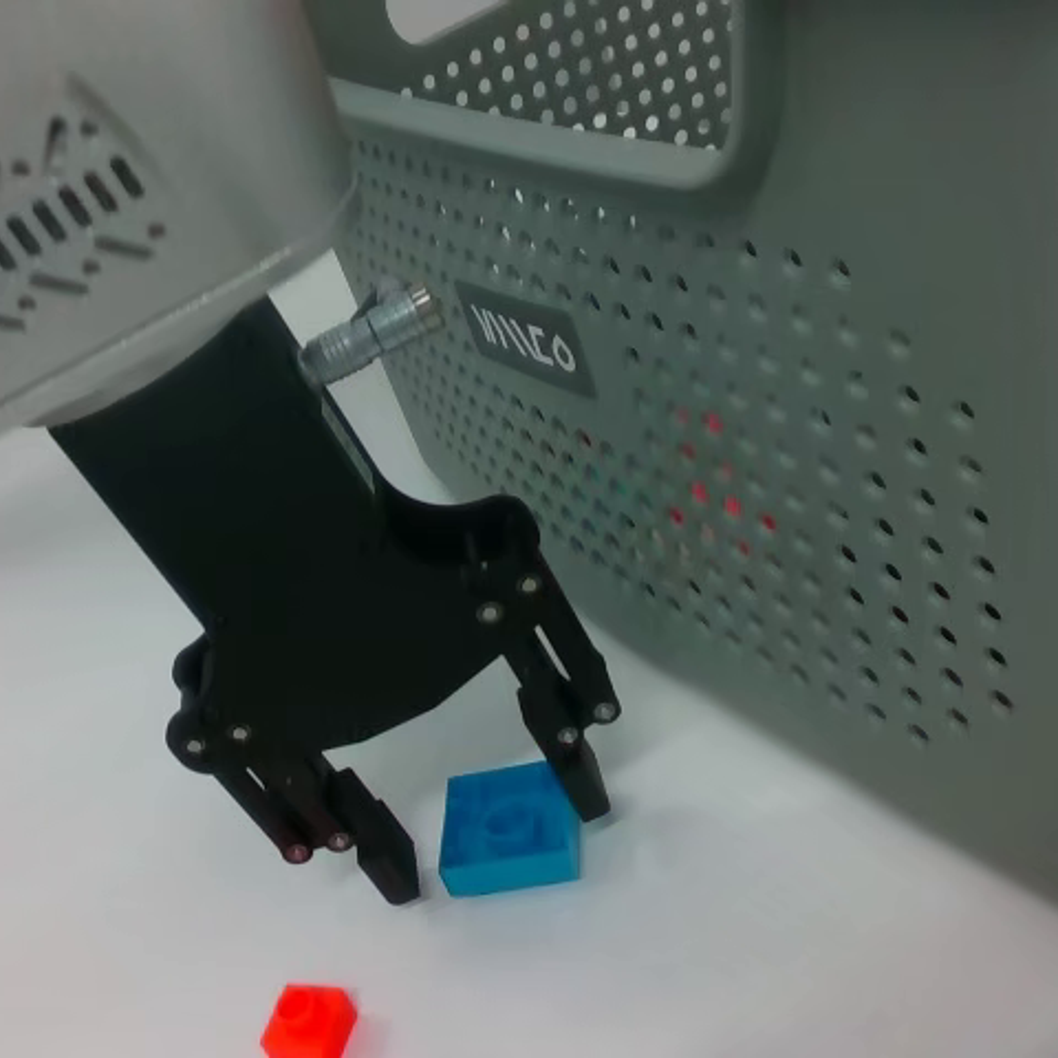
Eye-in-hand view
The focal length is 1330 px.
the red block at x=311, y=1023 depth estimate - 12 in.
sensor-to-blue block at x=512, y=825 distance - 13 in.
